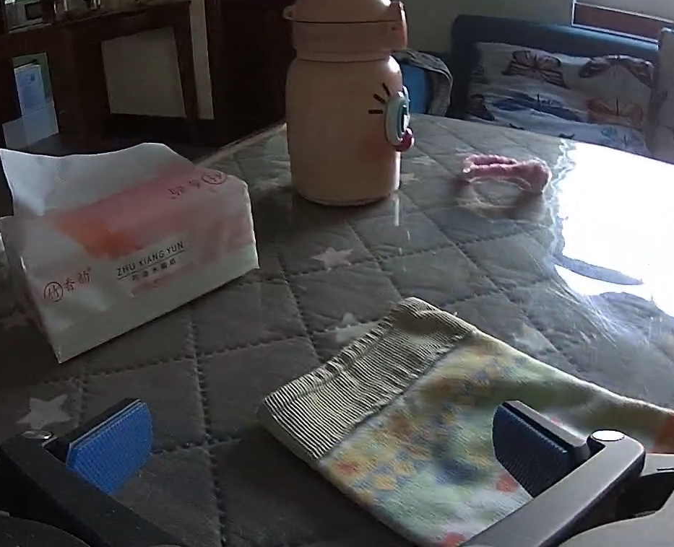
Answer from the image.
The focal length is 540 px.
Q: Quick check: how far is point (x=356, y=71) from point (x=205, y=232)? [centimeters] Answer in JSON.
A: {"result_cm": 15.2}
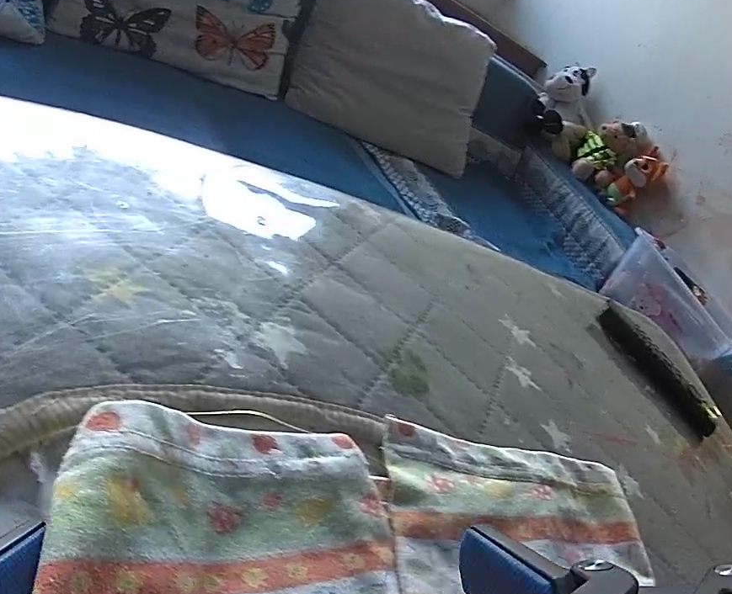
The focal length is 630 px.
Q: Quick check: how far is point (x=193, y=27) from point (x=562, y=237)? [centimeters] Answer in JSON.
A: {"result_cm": 123.0}
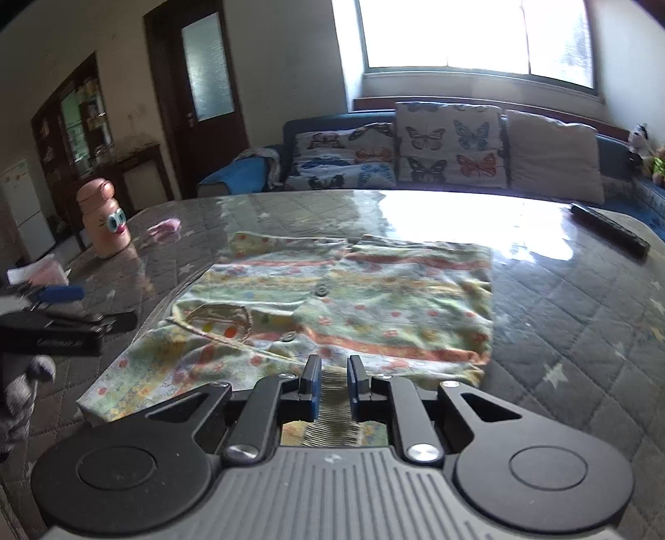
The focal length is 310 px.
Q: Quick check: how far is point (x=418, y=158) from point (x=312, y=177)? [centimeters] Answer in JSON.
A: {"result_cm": 58.3}
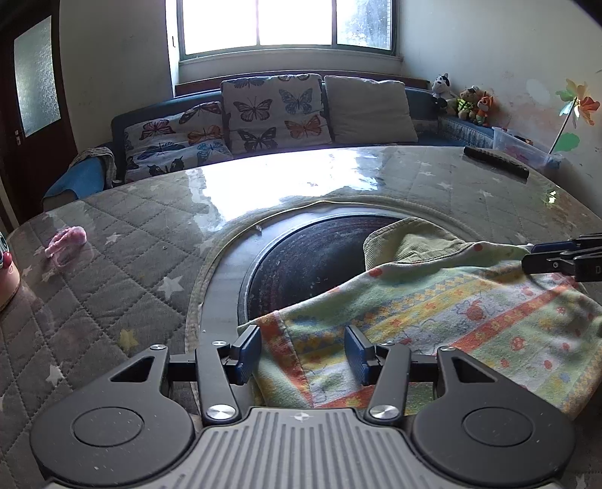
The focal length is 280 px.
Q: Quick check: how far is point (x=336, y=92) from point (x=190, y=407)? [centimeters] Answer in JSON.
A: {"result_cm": 180.5}
